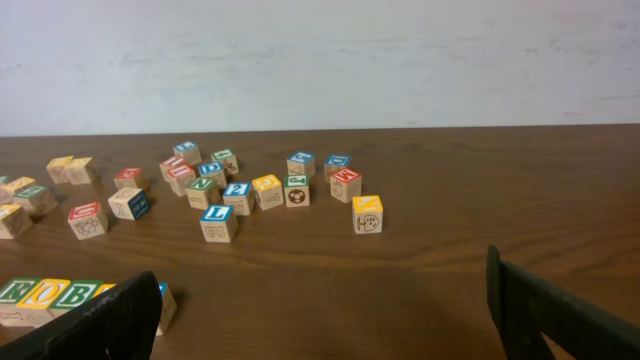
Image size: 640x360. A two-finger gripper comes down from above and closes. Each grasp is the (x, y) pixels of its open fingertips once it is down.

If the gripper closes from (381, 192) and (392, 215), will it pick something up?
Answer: No

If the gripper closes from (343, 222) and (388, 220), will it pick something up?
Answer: Yes

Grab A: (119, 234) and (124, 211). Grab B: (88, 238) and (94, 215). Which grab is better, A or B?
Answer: B

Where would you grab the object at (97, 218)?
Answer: [[68, 238], [113, 225]]

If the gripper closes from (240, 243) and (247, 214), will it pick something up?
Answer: No

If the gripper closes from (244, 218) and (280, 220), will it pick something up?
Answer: No

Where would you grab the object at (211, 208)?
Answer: [[196, 227], [247, 231]]

